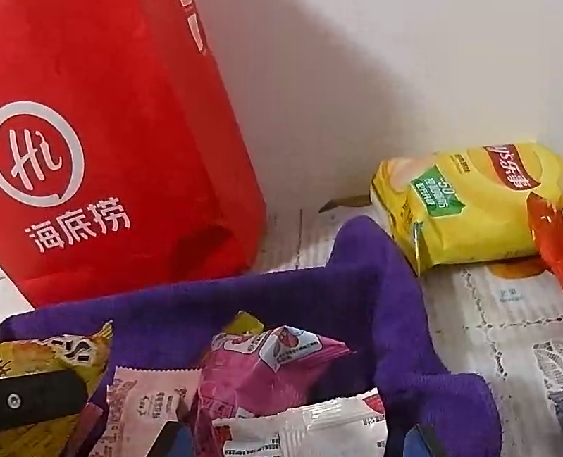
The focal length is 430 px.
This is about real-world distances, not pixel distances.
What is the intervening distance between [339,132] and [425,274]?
0.154 meters

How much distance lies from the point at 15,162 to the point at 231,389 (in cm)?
22.4

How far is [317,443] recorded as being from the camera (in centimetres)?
13.9

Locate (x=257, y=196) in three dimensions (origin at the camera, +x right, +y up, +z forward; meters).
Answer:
(-0.021, 0.029, 0.387)

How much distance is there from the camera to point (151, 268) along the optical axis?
1.046ft

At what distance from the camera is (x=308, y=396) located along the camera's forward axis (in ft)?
0.595

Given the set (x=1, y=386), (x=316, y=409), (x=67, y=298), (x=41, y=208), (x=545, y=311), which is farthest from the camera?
(x=67, y=298)

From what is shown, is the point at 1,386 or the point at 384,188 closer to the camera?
the point at 1,386

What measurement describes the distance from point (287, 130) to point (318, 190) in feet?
0.213

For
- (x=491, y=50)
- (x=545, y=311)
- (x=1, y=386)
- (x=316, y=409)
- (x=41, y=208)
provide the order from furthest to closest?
(x=491, y=50) → (x=41, y=208) → (x=545, y=311) → (x=316, y=409) → (x=1, y=386)

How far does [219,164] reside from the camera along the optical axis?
0.301m

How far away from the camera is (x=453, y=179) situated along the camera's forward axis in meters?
0.283

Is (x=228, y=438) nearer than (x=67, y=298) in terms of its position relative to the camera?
Yes

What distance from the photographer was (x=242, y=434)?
15.0cm

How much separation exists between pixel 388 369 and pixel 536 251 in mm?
161

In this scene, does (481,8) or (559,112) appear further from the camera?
(559,112)

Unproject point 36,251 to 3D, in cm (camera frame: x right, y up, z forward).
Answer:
(-19.9, -0.9, 31.4)

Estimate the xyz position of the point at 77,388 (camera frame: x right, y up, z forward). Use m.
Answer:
(-0.084, -0.061, 0.153)

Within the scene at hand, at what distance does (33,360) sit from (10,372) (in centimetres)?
1.2

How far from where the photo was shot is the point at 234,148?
1.127ft

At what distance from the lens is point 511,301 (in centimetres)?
24.6

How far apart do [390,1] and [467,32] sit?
6.9 cm

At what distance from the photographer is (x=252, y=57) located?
34.3cm
